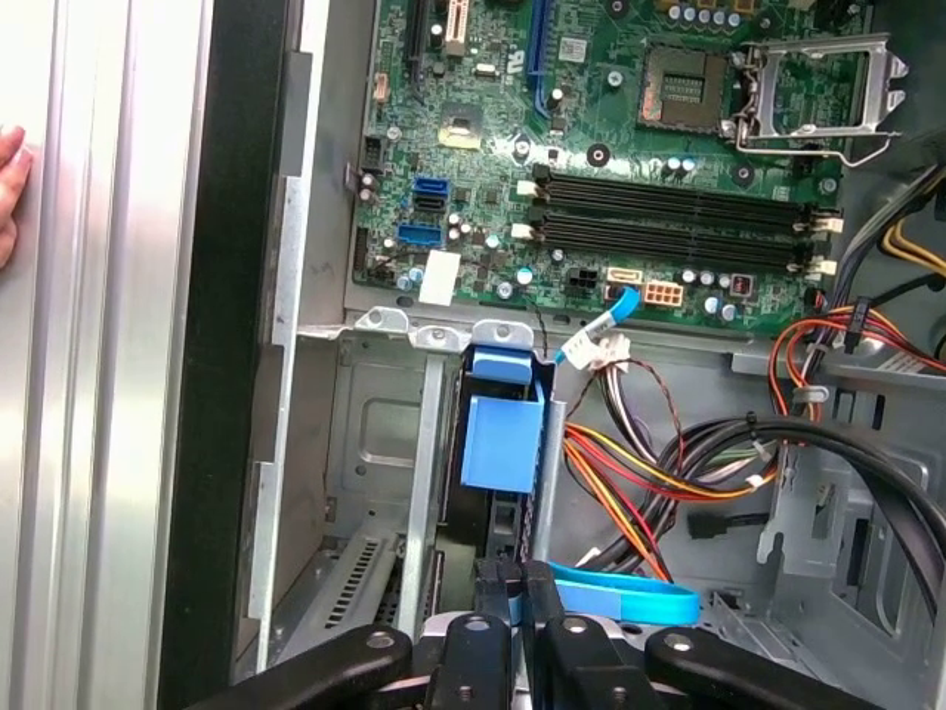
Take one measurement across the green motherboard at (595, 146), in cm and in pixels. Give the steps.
Physical span: about 24.3 cm
Edge pixels: (366, 123), (840, 171)
Apparent span = sqrt((840 - 366)^2 + (171 - 123)^2) = 476 px
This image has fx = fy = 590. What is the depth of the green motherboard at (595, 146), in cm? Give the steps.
Depth = focal length * physical span / apparent span = 590 * 24.3 / 476 = 30.1 cm
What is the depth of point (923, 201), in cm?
27.9
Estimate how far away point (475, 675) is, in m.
0.09
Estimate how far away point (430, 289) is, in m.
0.24
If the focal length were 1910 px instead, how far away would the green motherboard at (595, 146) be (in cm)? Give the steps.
Depth = focal length * physical span / apparent span = 1910 * 24.3 / 476 = 97.5 cm
